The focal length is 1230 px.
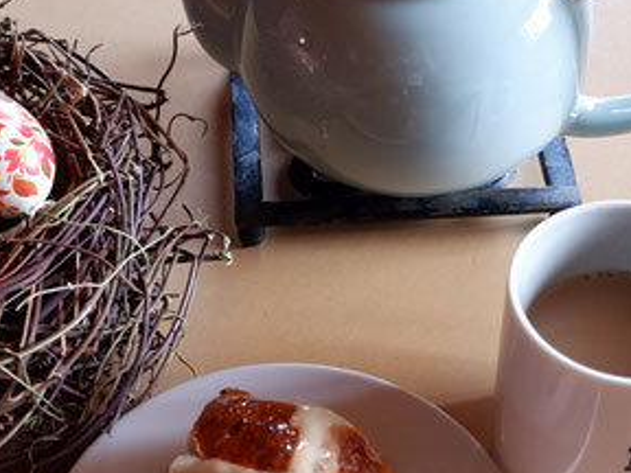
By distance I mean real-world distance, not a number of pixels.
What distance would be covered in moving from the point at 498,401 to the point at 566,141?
24 centimetres

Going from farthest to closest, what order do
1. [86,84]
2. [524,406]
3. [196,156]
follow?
[196,156]
[86,84]
[524,406]

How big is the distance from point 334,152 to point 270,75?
49mm

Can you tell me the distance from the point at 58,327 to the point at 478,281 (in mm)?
249

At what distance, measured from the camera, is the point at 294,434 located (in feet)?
1.67

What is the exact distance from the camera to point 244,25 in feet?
2.04

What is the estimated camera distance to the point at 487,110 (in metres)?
0.58

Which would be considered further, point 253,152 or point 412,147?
point 253,152

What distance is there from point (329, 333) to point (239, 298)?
5 cm

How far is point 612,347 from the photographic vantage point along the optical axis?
534mm

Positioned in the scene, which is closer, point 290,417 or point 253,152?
point 290,417

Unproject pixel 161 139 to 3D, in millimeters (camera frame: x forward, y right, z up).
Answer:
(624, -79, 50)

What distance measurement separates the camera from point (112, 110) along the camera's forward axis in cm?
61

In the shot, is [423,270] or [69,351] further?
[423,270]

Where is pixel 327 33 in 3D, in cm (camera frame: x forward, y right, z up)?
(57, 1, 9)

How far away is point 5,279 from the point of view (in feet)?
1.68

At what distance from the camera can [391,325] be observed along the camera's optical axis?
0.65 meters

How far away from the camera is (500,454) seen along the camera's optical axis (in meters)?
0.55

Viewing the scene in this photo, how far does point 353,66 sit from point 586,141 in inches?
8.7

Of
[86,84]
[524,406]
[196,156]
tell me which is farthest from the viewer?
[196,156]

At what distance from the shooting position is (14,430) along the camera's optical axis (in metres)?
0.50

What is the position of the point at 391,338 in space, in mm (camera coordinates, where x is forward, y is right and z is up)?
(640, 39, -53)

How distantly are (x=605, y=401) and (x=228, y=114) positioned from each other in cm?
36
